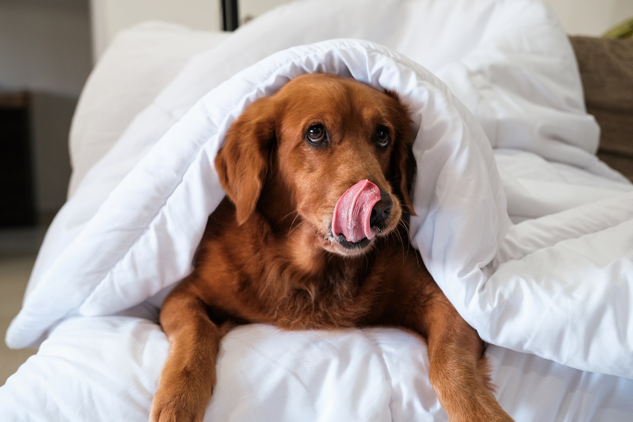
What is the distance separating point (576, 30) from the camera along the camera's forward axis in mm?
3848

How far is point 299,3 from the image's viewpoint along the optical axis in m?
2.15

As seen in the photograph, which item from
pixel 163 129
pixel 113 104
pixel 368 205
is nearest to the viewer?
pixel 368 205

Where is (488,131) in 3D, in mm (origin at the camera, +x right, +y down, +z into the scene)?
(598, -279, 1822)

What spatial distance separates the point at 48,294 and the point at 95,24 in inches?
135

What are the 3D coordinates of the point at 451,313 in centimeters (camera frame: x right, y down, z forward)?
(32, 24, 122)

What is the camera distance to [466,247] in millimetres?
1174

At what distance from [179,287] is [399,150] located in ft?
2.27

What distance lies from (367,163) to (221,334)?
21.0 inches

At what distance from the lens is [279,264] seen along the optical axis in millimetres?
1373

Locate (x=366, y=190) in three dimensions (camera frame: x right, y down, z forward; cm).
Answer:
(10, -4, 108)

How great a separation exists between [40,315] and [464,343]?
1.09 metres

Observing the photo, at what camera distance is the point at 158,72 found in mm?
2238

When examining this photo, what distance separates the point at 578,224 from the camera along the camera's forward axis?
1399 millimetres

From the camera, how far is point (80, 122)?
2307 millimetres

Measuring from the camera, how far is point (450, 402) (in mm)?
994

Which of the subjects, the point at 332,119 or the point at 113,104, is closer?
the point at 332,119

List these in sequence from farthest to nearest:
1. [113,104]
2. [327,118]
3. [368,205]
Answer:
[113,104], [327,118], [368,205]

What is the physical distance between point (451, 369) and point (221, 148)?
740 millimetres

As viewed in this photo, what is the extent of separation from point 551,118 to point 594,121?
28cm

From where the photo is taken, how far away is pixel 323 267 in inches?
54.2

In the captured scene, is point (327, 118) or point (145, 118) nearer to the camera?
point (327, 118)
